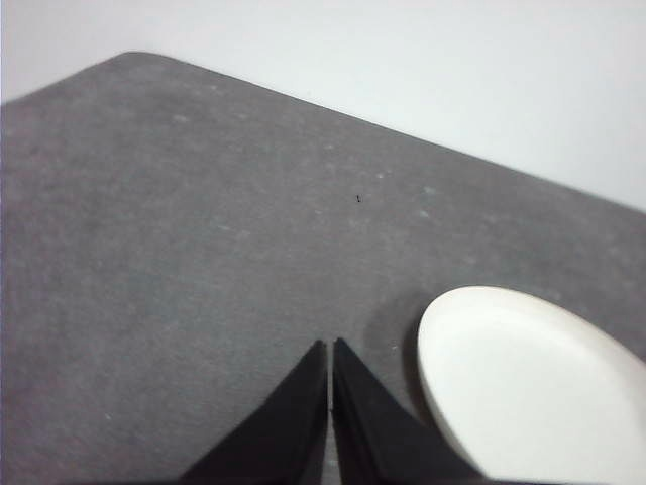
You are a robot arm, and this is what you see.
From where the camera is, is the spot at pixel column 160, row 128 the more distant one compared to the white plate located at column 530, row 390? yes
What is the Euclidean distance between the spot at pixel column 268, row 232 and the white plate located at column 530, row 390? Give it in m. ~0.227 metres
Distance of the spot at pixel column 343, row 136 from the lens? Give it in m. 0.627 metres, roughly.
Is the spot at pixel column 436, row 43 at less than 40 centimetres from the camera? no
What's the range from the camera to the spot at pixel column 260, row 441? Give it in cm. Its depth is about 7.6 centimetres.
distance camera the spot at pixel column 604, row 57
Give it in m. The spot at pixel column 604, row 57 sits about 0.646 metres away.
